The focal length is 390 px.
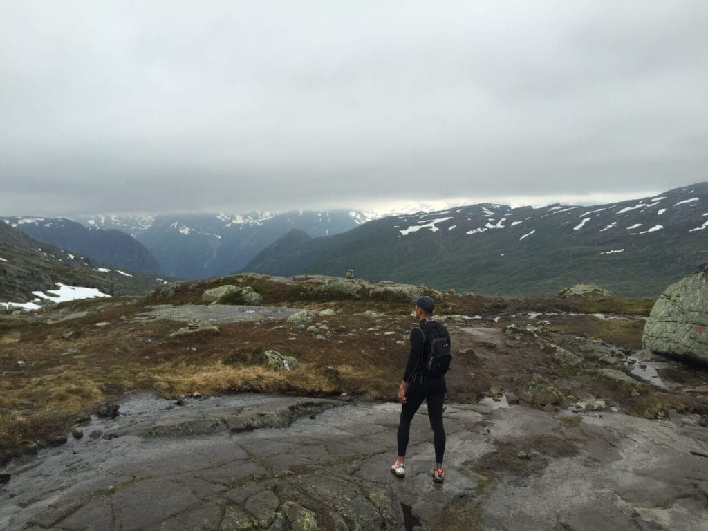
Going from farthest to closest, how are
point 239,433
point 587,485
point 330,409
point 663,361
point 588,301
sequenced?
point 588,301 → point 663,361 → point 330,409 → point 239,433 → point 587,485

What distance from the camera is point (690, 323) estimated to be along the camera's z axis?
2738cm

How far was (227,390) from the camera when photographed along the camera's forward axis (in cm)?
1941

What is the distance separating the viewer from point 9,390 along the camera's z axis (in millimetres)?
18172

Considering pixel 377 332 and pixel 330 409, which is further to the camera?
pixel 377 332

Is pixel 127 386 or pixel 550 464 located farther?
pixel 127 386

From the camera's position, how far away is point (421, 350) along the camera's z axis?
1037cm

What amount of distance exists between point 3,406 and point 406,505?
16.7m

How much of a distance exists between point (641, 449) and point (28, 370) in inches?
1196

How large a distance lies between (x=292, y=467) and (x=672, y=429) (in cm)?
1597

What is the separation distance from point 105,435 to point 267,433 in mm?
5611

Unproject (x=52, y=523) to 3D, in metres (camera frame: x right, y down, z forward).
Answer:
(-6.34, 5.42, 8.19)

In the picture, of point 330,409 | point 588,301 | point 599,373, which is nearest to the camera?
point 330,409

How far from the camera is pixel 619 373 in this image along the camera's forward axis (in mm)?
22125

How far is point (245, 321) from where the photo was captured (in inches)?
1531

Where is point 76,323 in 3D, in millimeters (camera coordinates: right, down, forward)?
(-29646, 6165, 41531)

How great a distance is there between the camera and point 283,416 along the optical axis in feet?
51.3

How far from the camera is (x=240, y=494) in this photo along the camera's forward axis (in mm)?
9297

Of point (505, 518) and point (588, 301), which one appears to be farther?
point (588, 301)

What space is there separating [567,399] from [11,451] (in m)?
22.6

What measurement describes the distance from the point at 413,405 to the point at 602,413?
12.4 meters

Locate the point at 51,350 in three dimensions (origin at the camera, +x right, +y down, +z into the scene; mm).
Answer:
(-21779, 6148, 28000)

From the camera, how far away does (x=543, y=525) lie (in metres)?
9.16
